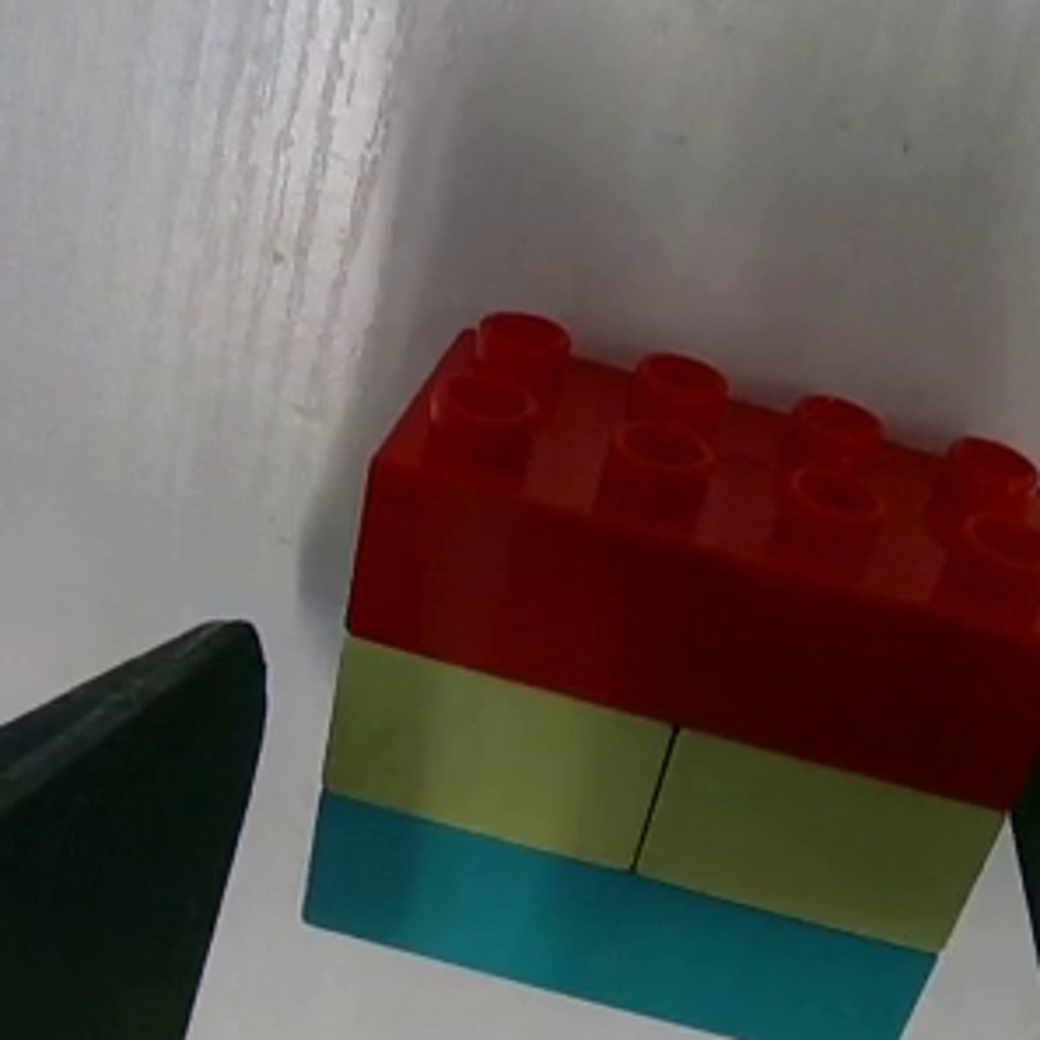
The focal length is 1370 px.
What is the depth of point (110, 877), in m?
0.112
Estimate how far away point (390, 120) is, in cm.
13.3
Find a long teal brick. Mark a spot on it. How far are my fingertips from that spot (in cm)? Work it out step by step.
Where the fingertips would meet: at (621, 660), depth ≈ 14.9 cm
Long teal brick: at (449, 894), depth ≈ 13.5 cm
Ahead = object depth − fingertip depth = 13.5 − 14.9 = -1.4 cm
Right of the fingertips ≈ -1.6 cm
Down from the fingertips ≈ 2.2 cm
Distance = √(ahead² + right² + down²) = √((-1.4)² + (-1.6)² + 2.2²) = 3.1 cm
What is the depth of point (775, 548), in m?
0.119
